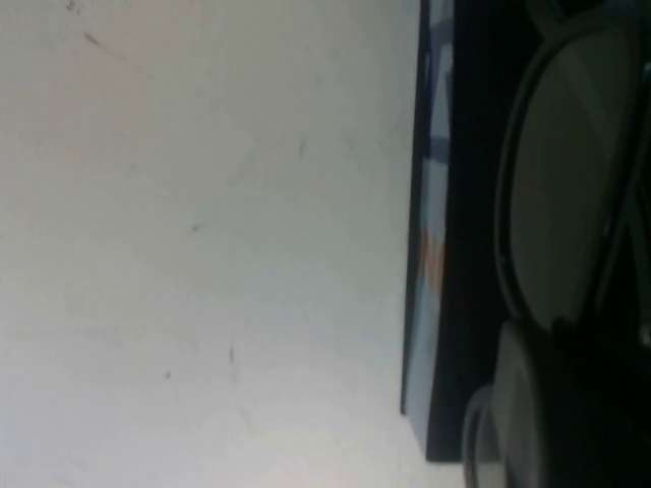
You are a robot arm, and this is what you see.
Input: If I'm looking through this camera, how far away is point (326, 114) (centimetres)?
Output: 21.4 cm
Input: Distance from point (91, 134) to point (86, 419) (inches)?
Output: 3.9 in
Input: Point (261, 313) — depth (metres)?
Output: 0.220 m
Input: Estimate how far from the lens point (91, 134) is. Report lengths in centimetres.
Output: 20.6 cm
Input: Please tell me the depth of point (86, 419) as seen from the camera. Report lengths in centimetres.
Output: 21.8 cm
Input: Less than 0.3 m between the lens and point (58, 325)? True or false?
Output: true
